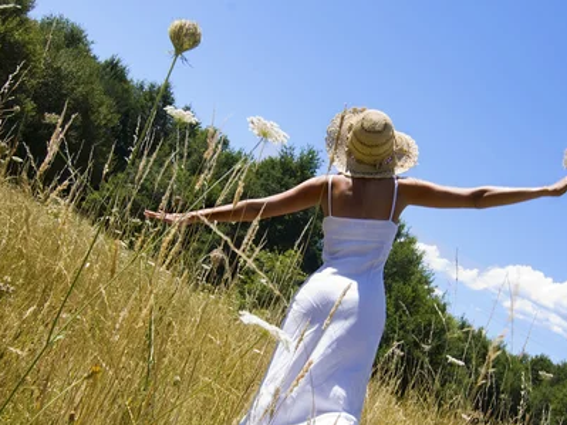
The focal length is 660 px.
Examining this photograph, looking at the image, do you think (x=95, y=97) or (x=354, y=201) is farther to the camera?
(x=95, y=97)

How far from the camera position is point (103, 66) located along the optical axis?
2958 centimetres

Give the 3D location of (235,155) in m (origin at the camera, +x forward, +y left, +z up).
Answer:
(24.76, 1.78, 2.12)

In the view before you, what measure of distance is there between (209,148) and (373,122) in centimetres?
111

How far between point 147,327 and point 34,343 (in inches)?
18.4

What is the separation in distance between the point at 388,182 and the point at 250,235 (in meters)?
0.95

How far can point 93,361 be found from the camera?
2.20 meters

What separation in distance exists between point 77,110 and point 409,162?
2064cm

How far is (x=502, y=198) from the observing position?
3.16 m

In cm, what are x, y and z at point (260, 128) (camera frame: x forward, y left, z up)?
(264, 9, 33)

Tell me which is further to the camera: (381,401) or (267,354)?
(381,401)

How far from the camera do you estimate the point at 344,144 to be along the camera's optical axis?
3.49m

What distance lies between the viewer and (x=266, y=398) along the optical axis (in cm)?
254

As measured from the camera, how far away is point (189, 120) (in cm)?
283

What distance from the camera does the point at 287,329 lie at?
278 centimetres

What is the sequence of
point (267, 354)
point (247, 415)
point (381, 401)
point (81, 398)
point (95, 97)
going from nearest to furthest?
point (81, 398) → point (247, 415) → point (267, 354) → point (381, 401) → point (95, 97)

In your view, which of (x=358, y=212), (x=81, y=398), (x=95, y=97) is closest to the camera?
(x=81, y=398)

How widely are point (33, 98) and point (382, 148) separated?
19.4 meters

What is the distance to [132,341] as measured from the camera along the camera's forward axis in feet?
6.77

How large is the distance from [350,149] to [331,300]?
3.12 ft

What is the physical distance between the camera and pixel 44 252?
323cm

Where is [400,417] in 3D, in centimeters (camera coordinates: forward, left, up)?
(430, -77, -135)

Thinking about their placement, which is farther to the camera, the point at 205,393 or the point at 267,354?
the point at 267,354
